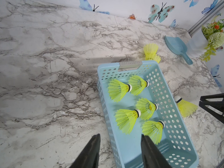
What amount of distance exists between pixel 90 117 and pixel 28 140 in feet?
0.440

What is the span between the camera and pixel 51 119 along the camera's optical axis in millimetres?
244

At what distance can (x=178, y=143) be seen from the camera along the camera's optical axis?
10.41 inches

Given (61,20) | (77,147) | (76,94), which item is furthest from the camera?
(61,20)

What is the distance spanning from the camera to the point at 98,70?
0.236 m

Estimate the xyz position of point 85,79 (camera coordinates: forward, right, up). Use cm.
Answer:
(30.5, -8.0, 1.3)

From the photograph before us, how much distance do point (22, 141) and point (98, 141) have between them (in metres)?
0.226

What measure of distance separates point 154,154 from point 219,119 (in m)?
0.341

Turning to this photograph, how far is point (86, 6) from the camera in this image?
40.2cm

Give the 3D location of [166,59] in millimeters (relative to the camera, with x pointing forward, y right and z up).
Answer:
(463, 285, 116)

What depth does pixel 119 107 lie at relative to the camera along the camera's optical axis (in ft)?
0.985

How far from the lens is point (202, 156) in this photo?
0.324 metres

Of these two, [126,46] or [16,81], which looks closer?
[16,81]

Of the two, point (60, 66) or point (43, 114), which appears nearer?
point (43, 114)

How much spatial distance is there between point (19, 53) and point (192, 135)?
24.96 inches

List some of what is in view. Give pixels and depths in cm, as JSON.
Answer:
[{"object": "pale blue storage box", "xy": [165, 104], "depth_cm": 29.2}]

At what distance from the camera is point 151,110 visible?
28.7 cm

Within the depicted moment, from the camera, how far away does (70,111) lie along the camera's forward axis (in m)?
0.262
